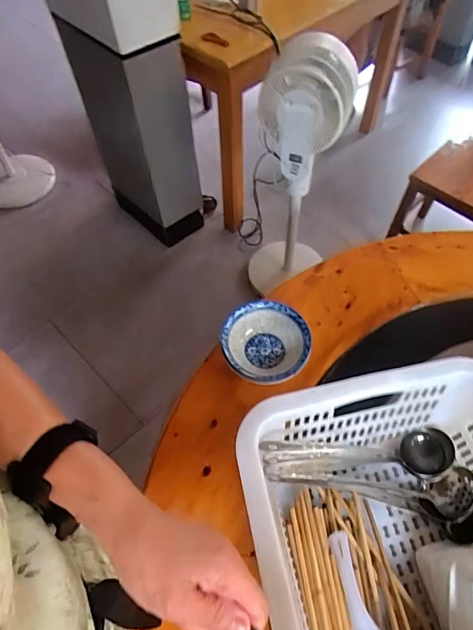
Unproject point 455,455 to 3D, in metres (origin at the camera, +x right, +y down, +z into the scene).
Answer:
(0.331, 0.213, 0.586)

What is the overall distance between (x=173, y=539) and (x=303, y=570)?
33.1 cm

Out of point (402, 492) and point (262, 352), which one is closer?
point (402, 492)

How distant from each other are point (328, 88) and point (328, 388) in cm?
90.6

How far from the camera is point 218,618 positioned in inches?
10.61

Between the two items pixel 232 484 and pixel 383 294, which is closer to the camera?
pixel 232 484

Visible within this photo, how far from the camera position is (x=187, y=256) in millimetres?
1990

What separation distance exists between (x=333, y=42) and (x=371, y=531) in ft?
4.117

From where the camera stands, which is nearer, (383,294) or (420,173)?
(383,294)

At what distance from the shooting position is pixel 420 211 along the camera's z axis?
194.5 cm

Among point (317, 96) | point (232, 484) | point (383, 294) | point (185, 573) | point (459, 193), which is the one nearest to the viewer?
point (185, 573)

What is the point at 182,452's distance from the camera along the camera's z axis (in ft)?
2.260

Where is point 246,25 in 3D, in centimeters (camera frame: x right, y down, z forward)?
(5.2, -98.0, 150.2)

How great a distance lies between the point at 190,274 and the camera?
198.0 cm

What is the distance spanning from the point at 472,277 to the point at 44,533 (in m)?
0.917

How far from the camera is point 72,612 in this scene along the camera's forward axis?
28.9cm

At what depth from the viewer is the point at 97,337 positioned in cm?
177.2

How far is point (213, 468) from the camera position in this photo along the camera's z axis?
2.201 feet

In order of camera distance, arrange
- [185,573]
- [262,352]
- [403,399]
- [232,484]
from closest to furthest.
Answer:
1. [185,573]
2. [403,399]
3. [232,484]
4. [262,352]

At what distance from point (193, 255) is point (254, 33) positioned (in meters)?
0.883

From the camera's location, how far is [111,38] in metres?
1.349

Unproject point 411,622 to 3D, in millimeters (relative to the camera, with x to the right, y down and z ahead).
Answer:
(232, 403, 500)

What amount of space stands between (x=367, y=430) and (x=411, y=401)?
3.11 inches
